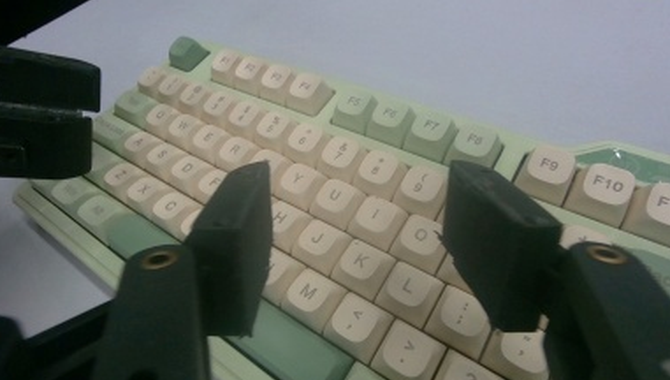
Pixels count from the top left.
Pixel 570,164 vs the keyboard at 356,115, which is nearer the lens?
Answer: pixel 570,164
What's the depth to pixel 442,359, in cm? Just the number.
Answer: 11.5
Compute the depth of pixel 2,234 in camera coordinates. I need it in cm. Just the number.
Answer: 20.2
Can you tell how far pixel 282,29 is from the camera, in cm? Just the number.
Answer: 30.1
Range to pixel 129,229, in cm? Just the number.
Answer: 16.2
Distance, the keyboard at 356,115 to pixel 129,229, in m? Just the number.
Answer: 0.110
